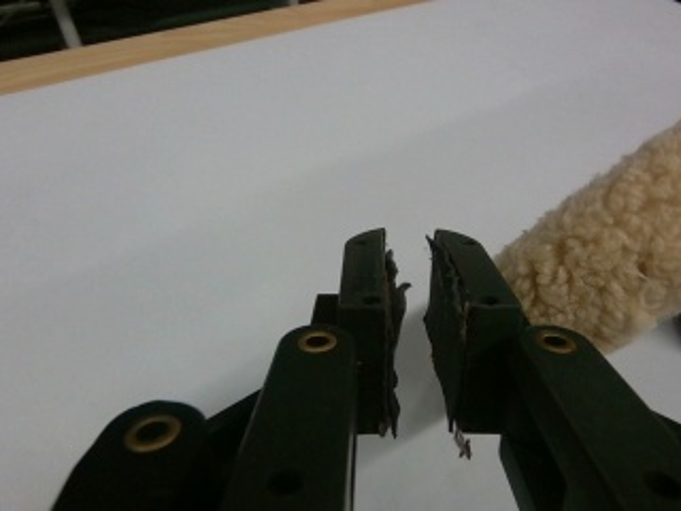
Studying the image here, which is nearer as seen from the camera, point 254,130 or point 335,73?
point 254,130

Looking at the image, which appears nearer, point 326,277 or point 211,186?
point 326,277

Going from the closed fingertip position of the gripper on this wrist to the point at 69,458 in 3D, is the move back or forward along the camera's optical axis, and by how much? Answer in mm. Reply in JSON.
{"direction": "forward", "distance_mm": 43}

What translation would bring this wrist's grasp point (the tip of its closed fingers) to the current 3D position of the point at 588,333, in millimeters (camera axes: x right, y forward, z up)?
(33, -24, -8)

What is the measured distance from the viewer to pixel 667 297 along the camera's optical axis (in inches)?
3.20

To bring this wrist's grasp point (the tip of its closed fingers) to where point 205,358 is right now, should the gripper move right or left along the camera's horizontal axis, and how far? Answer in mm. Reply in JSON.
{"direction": "left", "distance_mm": 68}

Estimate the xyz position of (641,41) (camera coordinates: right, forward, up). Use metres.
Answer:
(0.280, 0.412, 0.199)

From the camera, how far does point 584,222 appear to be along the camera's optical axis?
87 mm

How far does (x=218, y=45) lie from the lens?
0.368 m

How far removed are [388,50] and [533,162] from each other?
0.527 ft

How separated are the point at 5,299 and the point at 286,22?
30.9cm

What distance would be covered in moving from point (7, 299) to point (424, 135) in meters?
0.231

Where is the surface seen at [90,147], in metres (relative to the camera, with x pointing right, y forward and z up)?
(-0.139, 0.264, 0.060)

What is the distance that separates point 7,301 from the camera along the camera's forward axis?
19.5cm

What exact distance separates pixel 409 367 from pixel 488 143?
0.169m

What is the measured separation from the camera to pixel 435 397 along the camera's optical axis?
17.5cm

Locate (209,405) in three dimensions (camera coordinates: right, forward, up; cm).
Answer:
(-4.7, 16.9, -5.4)

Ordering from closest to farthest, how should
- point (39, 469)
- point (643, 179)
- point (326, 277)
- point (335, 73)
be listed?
point (643, 179), point (39, 469), point (326, 277), point (335, 73)

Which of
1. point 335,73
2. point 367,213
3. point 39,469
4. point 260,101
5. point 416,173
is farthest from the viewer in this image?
point 335,73

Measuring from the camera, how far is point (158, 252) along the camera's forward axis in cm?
21.6

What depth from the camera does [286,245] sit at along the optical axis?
0.729 feet

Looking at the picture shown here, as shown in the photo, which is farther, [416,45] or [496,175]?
[416,45]

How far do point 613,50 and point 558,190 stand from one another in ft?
0.758

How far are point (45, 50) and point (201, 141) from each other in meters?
1.385

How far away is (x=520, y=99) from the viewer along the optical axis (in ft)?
1.073

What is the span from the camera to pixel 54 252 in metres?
0.213

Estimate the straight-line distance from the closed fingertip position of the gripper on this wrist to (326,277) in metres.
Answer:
0.100
